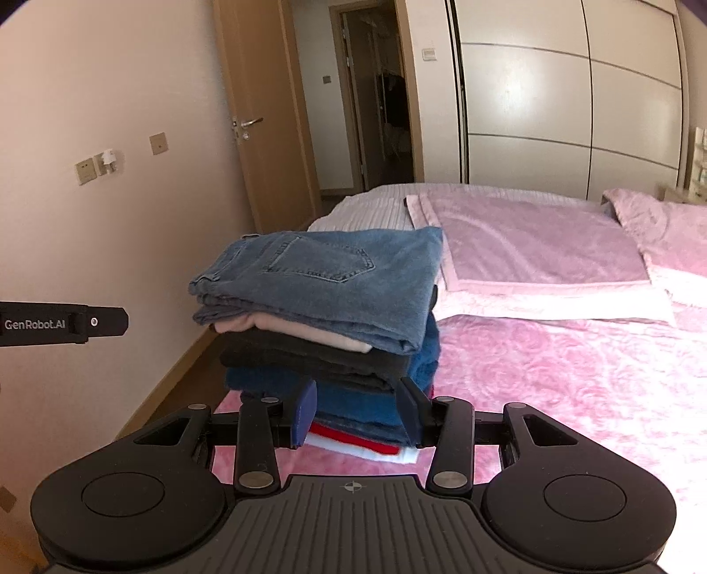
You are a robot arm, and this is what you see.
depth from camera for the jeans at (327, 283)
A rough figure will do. Depth: 13 in.
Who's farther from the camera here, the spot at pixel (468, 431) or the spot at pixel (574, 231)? It's the spot at pixel (574, 231).
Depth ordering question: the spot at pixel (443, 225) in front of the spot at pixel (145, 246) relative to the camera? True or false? True
